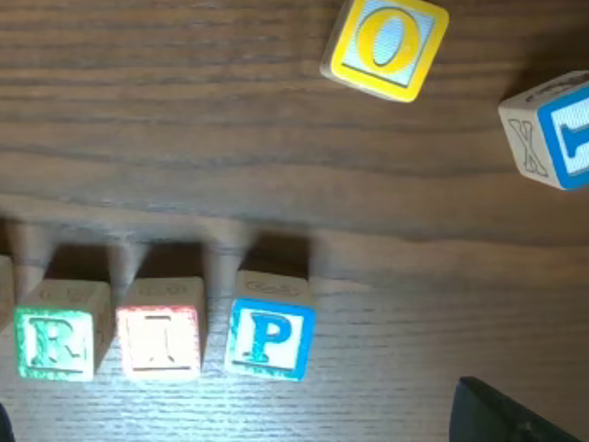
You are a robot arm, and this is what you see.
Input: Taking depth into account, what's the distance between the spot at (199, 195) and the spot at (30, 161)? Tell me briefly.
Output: That's roughly 6.9 centimeters.
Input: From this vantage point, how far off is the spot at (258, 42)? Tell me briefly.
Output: It's roughly 20.9 centimeters from the lens.
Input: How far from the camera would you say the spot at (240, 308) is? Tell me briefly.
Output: 20.1 centimeters or so.
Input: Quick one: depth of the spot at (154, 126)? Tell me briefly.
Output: It's 21.3 centimeters away.
